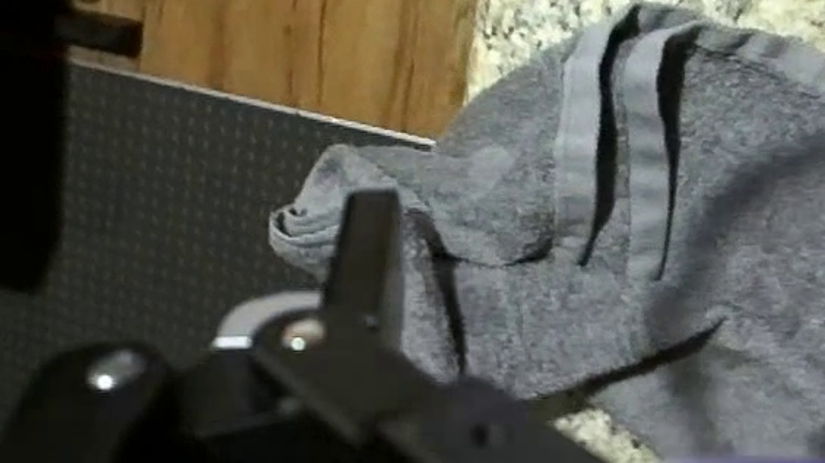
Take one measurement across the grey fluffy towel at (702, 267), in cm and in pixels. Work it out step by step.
Real span ≈ 20.7 cm
Edges: (644, 438), (782, 39)
Span in the image = √((782 - 644)² + (438 - 39)²) = 422 px
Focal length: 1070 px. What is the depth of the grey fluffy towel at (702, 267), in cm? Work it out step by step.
Distance = focal length · real span / span in the image = 1070 · 20.7 / 422 = 52.5 cm
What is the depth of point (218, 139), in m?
1.561
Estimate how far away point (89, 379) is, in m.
0.104
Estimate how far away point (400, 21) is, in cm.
147.7
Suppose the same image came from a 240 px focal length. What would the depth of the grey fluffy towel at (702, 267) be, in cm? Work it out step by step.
Distance = focal length · real span / span in the image = 240 · 20.7 / 422 = 11.8 cm
